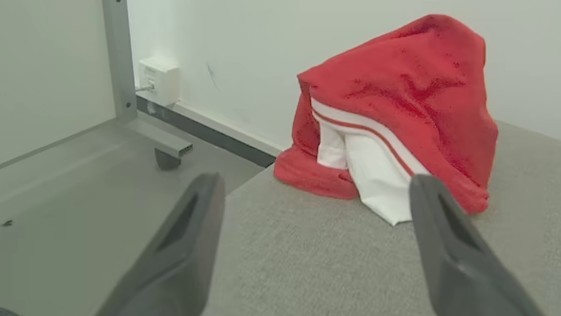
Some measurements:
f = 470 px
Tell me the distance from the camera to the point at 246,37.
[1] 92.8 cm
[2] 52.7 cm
[1]
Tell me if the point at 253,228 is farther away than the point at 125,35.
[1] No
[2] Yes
[1]
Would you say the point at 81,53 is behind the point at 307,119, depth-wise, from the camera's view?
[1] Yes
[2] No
[1]
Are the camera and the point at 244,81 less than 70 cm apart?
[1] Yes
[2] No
[2]
